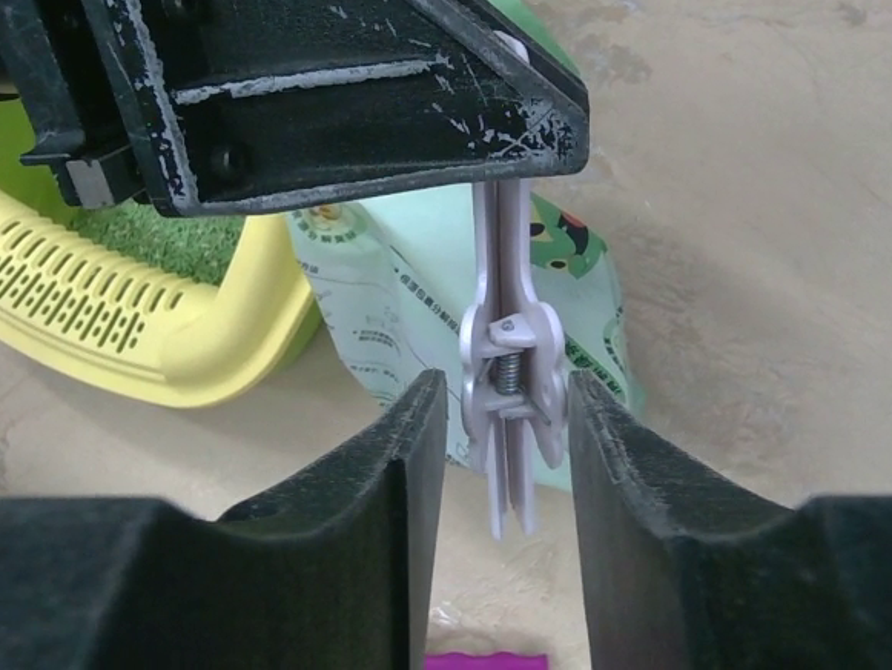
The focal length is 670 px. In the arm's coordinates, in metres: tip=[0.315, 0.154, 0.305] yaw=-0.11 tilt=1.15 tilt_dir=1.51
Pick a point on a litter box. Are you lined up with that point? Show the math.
Litter box: pixel (172, 340)
Going straight down, the gripper lands at: (508, 382)
Error right in the image ≈ -0.217 m
Error up in the image ≈ 0.057 m
Image right, in the arm's axes = (cos(yaw), sin(yaw)) = (cos(-0.11), sin(-0.11)) = (0.994, -0.110)
Image up, in the arm's axes = (-sin(yaw), cos(yaw)) = (0.110, 0.994)
Move = error right * image right + error up * image up = -0.217 * (0.994, -0.110) + 0.057 * (0.110, 0.994) = (-0.209, 0.081) m
New position = tip + move = (0.315, 0.154) + (-0.209, 0.081) = (0.106, 0.235) m
Length of the move = sqrt((-0.209)^2 + 0.081^2) = 0.224 m
Lined up (within 0.02 m)? 0.224 >= 0.02, so no
